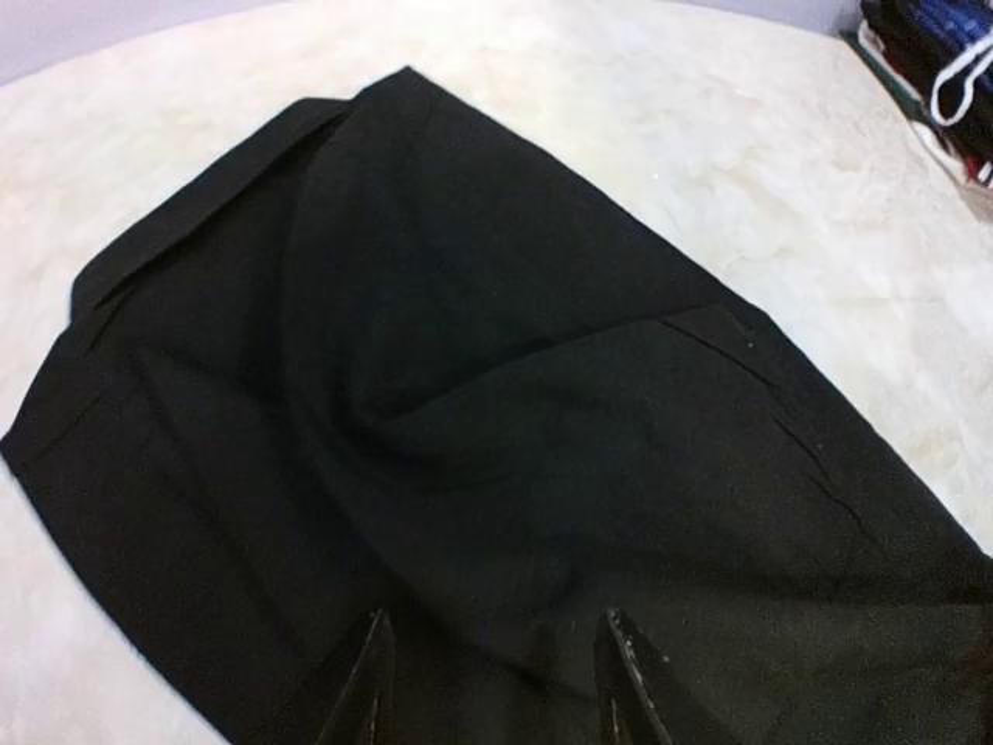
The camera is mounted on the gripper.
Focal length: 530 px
**Quick one: fingertip distance to the black garment near (388, 368)?
Options: 3.2 cm | 5.9 cm | 10.9 cm**
10.9 cm

